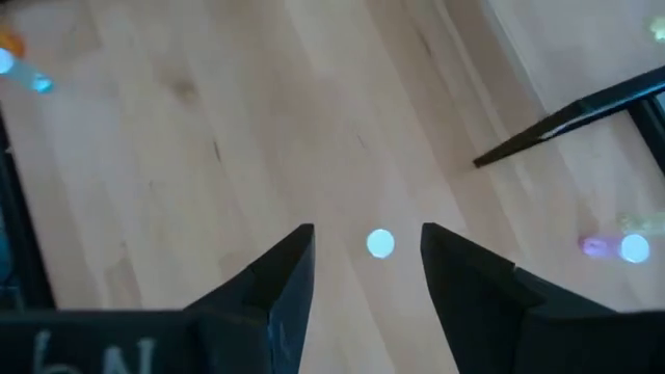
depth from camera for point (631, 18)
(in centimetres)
26.9
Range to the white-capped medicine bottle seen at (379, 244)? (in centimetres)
32.2
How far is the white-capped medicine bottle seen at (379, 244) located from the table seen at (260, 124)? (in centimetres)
20.6
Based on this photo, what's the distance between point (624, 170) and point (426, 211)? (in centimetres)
24.7
